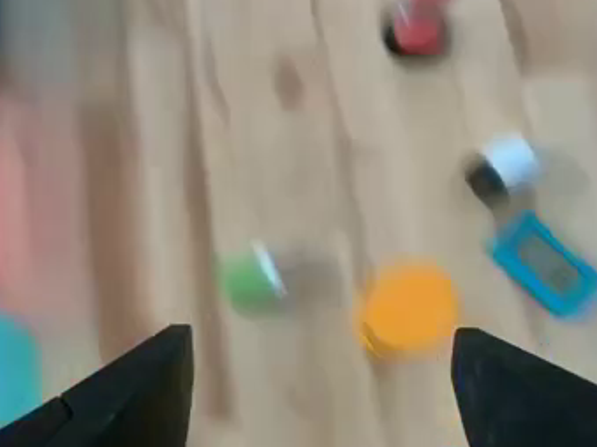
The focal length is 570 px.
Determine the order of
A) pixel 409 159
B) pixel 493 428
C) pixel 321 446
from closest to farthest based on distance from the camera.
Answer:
pixel 493 428, pixel 321 446, pixel 409 159

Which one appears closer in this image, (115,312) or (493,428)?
(493,428)

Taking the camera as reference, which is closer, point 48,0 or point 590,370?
point 590,370

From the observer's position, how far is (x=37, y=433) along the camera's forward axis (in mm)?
63

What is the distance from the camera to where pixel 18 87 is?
1.353ft

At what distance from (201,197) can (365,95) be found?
0.13 m

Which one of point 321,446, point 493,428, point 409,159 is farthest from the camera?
point 409,159

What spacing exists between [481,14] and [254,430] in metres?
0.33

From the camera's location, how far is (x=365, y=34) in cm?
41.6

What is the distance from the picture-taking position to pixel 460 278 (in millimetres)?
371

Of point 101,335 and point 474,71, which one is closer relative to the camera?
point 101,335

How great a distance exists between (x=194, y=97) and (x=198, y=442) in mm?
235

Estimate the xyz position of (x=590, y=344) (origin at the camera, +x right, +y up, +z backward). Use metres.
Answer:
(0.182, -0.076, -0.359)

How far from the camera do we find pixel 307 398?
0.35 meters

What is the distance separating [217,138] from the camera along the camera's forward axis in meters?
0.40

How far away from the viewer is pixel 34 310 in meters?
0.37

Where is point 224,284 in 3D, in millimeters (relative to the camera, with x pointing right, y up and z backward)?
(-46, -37, -345)

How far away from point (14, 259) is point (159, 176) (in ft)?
0.37

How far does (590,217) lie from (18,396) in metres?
0.39

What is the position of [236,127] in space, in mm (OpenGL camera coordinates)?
(-44, 66, -401)

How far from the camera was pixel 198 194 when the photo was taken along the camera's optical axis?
38.9 cm

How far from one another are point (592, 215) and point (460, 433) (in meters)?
0.17

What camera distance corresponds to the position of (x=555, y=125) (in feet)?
1.30
